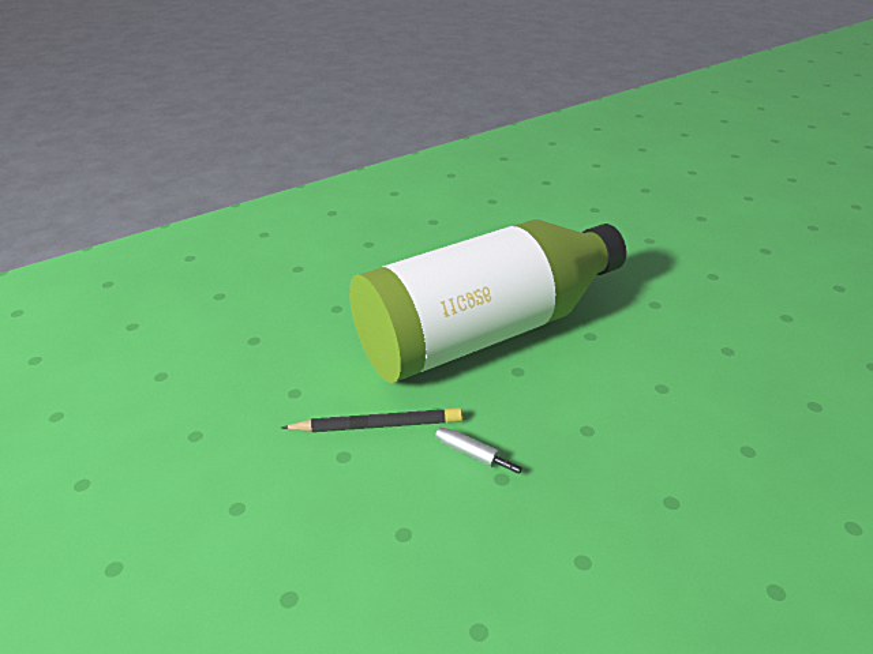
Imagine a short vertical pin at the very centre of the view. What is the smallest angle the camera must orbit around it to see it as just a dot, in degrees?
52 deg

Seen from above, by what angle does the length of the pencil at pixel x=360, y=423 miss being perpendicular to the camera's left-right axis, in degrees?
85 deg

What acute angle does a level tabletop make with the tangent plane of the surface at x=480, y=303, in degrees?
60 deg

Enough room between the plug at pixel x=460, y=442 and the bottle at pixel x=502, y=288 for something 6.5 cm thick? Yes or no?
no

